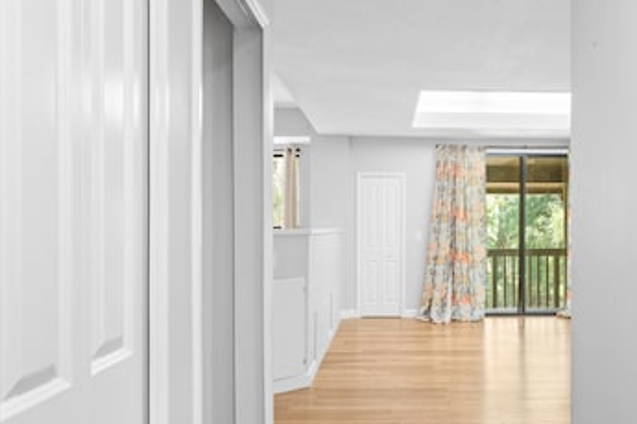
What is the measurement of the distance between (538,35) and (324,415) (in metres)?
2.90

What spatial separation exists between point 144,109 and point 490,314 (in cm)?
768

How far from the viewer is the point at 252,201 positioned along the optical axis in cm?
257

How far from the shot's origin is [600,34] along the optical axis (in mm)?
1547

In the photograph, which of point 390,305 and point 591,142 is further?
point 390,305

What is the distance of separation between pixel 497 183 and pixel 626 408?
24.8ft

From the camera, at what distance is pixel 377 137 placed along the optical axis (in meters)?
8.75

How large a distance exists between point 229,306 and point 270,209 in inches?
16.3

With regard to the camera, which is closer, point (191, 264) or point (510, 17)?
point (191, 264)

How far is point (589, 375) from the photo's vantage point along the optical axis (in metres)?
1.60

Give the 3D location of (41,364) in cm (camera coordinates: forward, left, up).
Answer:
(99, 39, -22)

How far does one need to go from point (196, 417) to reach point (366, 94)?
4.93 metres

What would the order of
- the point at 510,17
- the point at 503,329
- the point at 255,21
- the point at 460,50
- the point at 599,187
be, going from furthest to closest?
the point at 503,329
the point at 460,50
the point at 510,17
the point at 255,21
the point at 599,187

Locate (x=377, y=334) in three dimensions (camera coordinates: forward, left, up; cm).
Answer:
(720, -67, -138)

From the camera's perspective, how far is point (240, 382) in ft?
8.39

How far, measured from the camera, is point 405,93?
6.16 meters

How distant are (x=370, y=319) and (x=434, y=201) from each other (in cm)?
178

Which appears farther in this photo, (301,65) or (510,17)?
(301,65)

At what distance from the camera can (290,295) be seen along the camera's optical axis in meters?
4.81

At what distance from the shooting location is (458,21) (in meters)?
4.13

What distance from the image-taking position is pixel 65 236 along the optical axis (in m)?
1.07

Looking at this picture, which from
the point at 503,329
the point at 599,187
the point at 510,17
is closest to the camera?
the point at 599,187

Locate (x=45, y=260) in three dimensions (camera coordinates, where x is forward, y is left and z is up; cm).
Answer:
(101, 39, -7)
